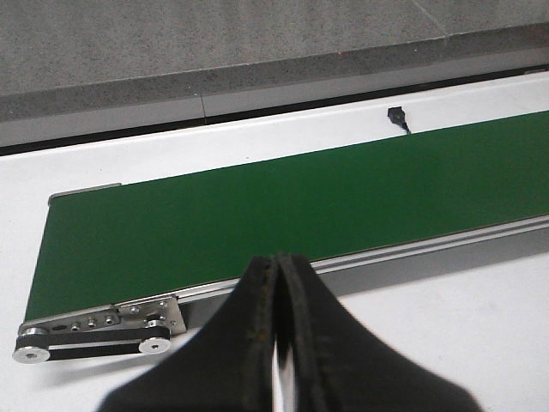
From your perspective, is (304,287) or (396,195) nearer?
(304,287)

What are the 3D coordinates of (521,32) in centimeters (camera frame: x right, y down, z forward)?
(37.0, -23.3, 63.9)

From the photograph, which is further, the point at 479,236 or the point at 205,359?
the point at 479,236

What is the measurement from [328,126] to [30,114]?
422 mm

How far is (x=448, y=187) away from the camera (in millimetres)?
442

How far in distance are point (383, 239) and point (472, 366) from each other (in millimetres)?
136

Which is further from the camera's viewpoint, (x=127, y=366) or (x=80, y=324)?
(x=127, y=366)

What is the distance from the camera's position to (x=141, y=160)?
0.600 meters

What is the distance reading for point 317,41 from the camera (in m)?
0.622

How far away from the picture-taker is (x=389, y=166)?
46.9cm

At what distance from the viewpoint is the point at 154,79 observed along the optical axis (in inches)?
22.84

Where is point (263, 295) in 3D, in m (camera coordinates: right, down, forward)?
(-0.003, 0.024, 0.093)

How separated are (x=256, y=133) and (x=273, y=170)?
17.2 centimetres

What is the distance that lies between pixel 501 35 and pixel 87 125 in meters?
0.628

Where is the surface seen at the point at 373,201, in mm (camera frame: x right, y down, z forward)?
(102, 15, 434)

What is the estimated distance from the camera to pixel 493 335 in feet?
1.318

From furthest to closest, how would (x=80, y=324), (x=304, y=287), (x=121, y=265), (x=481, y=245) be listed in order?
(x=481, y=245) → (x=121, y=265) → (x=80, y=324) → (x=304, y=287)

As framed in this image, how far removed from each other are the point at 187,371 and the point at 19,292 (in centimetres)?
48.0

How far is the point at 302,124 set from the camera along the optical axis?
640mm

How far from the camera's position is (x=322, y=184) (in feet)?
1.492

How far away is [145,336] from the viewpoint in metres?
0.367

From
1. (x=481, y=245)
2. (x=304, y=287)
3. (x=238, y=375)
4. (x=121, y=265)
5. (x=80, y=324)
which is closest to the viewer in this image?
(x=238, y=375)

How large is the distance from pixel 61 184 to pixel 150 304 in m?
0.289
